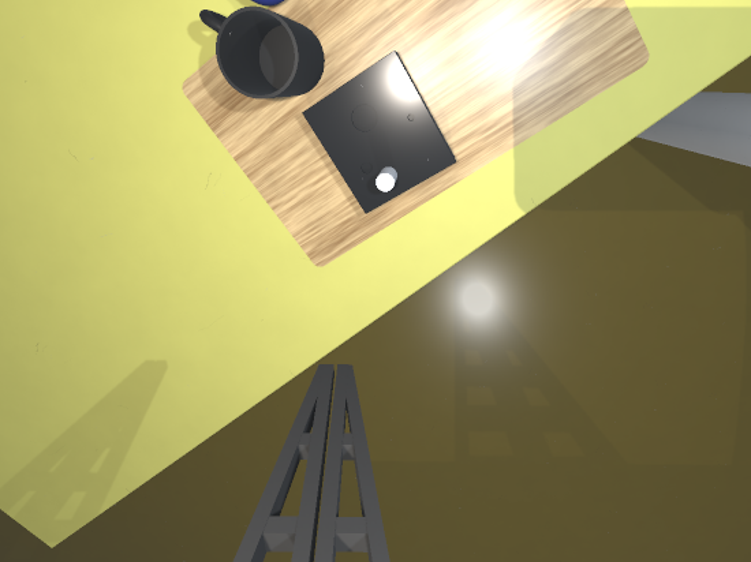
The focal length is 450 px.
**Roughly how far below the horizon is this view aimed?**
65 deg.

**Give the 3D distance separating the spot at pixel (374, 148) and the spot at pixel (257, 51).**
15.9 centimetres.

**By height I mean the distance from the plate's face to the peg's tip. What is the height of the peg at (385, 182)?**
3.6 centimetres.

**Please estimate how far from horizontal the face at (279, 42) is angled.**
0 deg.

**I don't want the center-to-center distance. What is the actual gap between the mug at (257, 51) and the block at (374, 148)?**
1.7 centimetres.

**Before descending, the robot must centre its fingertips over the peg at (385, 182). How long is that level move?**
2.3 centimetres.

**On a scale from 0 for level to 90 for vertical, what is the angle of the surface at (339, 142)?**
0 deg.

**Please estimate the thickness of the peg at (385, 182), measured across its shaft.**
1.8 centimetres.

